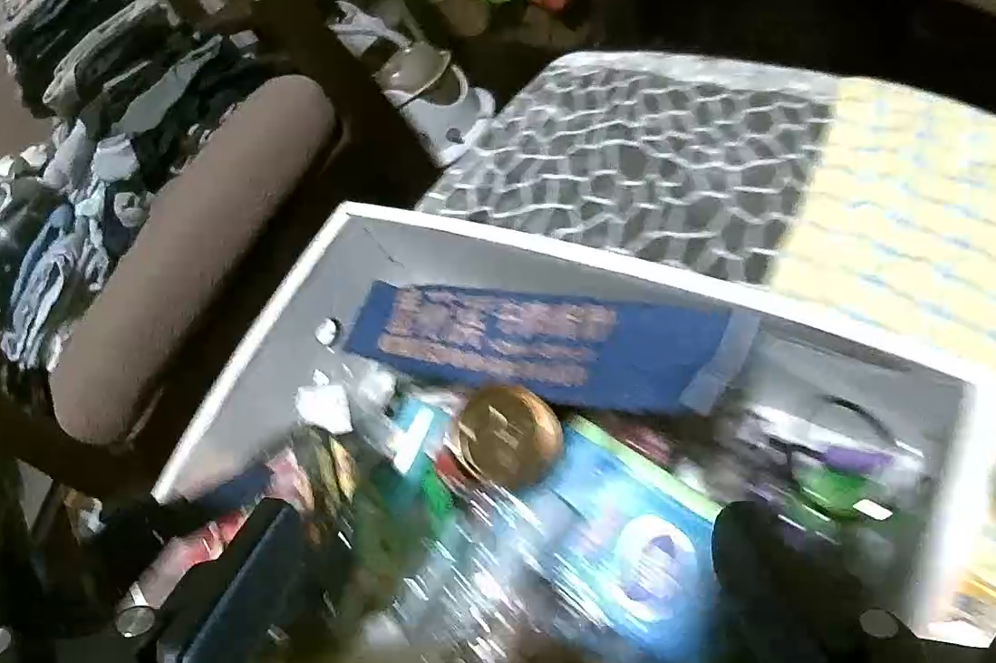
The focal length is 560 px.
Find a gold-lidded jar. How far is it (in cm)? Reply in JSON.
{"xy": [509, 436], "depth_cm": 24.7}
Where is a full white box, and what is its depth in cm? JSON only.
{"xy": [953, 485], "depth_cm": 14.3}
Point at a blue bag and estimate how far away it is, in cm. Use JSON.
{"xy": [536, 345], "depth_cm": 27.2}
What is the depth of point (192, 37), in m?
0.802
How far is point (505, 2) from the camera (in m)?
1.244
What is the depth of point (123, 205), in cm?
76.7
